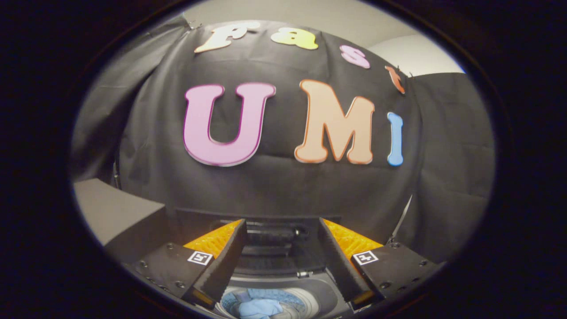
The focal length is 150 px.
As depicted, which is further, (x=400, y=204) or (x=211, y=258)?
(x=400, y=204)

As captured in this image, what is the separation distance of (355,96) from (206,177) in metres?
0.67

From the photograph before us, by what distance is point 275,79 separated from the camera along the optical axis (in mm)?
436

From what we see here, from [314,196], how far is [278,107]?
36.4 cm

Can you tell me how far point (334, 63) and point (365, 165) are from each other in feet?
1.82

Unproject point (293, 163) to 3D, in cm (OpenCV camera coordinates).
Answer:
(2.2, -0.6, 46.3)

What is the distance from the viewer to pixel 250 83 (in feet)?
1.37

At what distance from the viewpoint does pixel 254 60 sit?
42.3 cm

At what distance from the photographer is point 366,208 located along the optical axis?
551mm

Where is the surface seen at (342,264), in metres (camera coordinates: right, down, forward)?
(0.034, 0.070, 0.065)

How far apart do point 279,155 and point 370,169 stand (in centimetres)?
38.3

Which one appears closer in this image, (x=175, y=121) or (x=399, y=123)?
(x=175, y=121)

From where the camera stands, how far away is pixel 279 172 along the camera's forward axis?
458 millimetres

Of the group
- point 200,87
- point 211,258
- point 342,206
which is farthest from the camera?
point 342,206

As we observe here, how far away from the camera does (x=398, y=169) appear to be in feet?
1.91

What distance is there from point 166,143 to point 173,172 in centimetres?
12.3

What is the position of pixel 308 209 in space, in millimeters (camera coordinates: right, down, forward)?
(76, 179, 489)

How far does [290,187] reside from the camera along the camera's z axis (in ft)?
1.54

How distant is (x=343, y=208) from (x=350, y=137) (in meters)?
0.31

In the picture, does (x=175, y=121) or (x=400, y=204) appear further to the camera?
(x=400, y=204)

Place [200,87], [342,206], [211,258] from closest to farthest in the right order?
[211,258] → [200,87] → [342,206]

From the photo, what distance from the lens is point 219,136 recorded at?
0.42 m

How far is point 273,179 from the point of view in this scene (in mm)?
455
